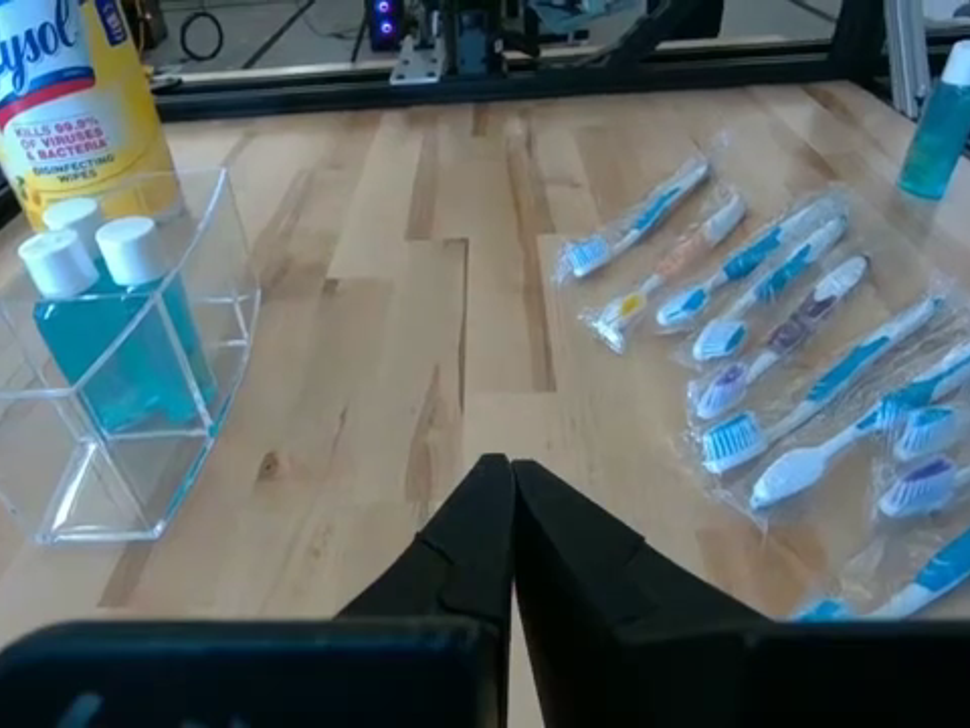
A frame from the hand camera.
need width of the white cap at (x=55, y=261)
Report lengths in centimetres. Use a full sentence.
A gripper closing on the white cap at (x=55, y=261) needs an opening of about 2.3 centimetres.

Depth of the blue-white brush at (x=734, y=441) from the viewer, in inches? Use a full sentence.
The blue-white brush at (x=734, y=441) is at a depth of 10.3 inches.

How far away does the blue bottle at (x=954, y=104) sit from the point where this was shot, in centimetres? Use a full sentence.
In this image, the depth of the blue bottle at (x=954, y=104) is roughly 40.4 centimetres.

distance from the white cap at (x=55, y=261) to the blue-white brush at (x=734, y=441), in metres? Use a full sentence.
Measured point to point, the white cap at (x=55, y=261) and the blue-white brush at (x=734, y=441) are 0.277 metres apart.

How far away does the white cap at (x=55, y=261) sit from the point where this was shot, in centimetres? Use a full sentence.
Seen from the camera, the white cap at (x=55, y=261) lies at a depth of 25.4 centimetres.

